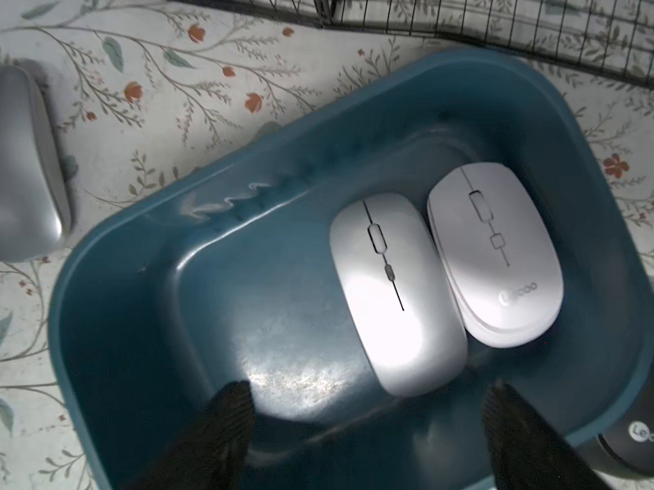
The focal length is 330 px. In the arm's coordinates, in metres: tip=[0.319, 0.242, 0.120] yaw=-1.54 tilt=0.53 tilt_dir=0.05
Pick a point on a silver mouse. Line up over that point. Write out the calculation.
Silver mouse: pixel (0, 151)
Going straight down, the gripper lands at: (377, 322)
Gap right in the picture: about -0.221 m
Gap up in the picture: about 0.090 m
Picture right, in the arm's axes = (cos(yaw), sin(yaw)) = (cos(-1.54), sin(-1.54)) = (0.031, -1.000)
Picture up, in the arm's axes = (-sin(yaw), cos(yaw)) = (1.000, 0.031)
Move = gap right * picture right + gap up * picture up = -0.221 * (0.031, -1.000) + 0.090 * (1.000, 0.031) = (0.083, 0.224) m
Goal = tip + move = (0.319, 0.242) + (0.083, 0.224) = (0.402, 0.466) m
Length of the move = sqrt(0.083^2 + 0.224^2) = 0.239 m
Already lined up (within 0.02 m)? 0.239 >= 0.02, so no
